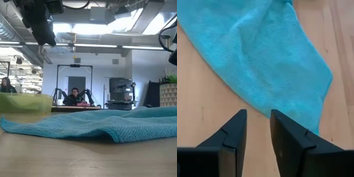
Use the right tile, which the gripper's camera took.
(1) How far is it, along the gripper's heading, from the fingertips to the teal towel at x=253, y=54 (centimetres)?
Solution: 23.1 cm
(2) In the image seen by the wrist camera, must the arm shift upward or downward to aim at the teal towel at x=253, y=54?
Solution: up
